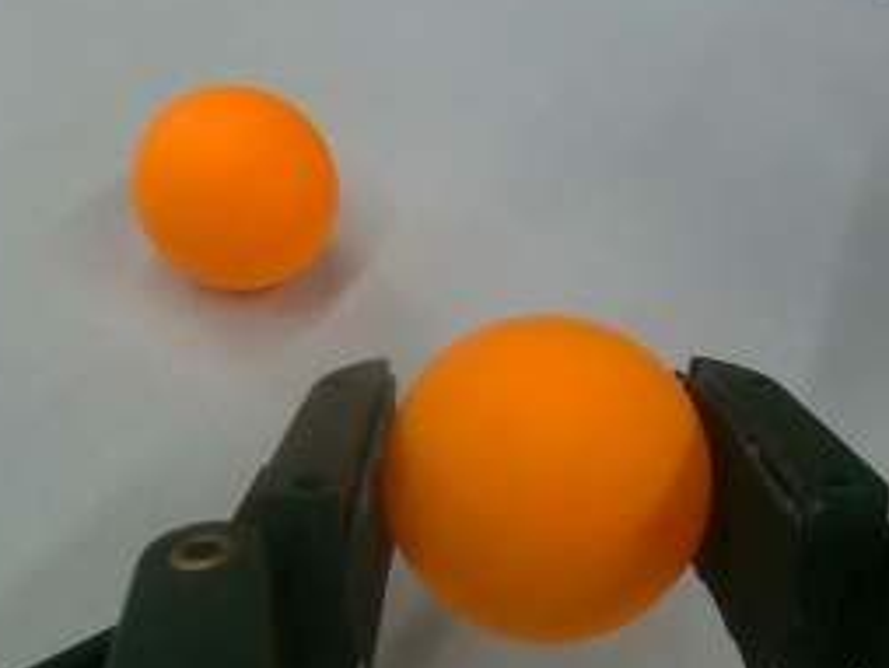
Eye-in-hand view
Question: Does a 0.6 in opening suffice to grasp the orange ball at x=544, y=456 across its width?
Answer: Nope

